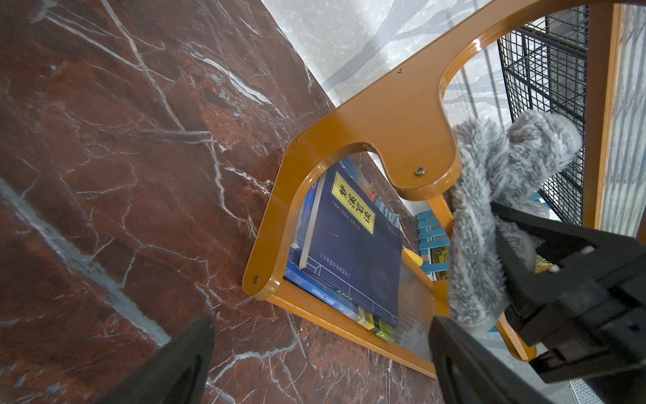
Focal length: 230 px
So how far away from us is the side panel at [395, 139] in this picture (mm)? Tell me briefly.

Roughly 160 mm from the viewpoint.

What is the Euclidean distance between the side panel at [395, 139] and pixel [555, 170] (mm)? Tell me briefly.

It comes to 115 mm.

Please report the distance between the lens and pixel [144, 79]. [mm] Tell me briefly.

Its depth is about 178 mm.

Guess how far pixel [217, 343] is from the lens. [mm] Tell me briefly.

The depth is 163 mm.

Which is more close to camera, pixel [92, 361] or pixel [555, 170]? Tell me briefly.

Looks like pixel [92, 361].

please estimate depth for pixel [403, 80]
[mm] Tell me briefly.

Depth: 197 mm.

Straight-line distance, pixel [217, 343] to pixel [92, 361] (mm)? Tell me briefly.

I get 66 mm.

